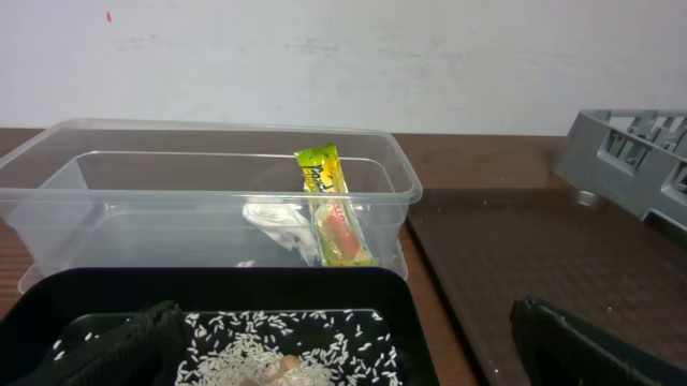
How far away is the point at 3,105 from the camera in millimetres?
508

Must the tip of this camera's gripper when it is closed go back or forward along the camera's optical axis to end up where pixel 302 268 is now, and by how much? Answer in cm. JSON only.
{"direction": "forward", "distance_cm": 17.8}

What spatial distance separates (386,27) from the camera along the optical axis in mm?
538

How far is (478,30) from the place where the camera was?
1.854 ft

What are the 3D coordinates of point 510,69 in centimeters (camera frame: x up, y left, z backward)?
(21.9, -28.9, -61.0)

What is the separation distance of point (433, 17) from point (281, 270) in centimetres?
46.9

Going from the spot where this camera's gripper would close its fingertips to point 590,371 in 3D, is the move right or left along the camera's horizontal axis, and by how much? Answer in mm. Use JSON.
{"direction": "right", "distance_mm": 46}

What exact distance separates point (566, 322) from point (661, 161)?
1.572ft

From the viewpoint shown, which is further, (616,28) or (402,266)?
(616,28)

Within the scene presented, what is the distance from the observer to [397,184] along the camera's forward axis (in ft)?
1.013

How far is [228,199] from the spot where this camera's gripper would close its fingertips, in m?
0.175

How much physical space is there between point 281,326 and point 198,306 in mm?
69

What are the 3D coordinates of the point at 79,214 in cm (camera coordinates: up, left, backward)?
(-1.5, 18.5, -24.0)

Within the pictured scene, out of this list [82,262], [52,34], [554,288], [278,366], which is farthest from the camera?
[52,34]

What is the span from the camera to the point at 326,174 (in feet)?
1.110

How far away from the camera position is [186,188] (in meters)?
0.377

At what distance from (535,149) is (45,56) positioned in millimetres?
790

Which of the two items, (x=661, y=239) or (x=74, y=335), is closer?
(x=74, y=335)

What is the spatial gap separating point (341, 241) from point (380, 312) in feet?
0.224

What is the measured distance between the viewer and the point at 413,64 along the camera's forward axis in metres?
0.577

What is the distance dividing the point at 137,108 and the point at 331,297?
1.503 feet

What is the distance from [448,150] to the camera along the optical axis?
1.954ft

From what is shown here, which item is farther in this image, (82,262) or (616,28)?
(616,28)

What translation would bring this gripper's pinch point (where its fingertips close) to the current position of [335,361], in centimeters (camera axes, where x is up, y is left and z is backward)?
(-8.9, 0.7, -15.7)

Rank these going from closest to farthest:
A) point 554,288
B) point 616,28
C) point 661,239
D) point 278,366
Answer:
point 278,366, point 554,288, point 661,239, point 616,28

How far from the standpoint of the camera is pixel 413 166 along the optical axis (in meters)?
0.533

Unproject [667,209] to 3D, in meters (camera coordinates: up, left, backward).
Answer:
(-0.019, -0.381, -0.410)
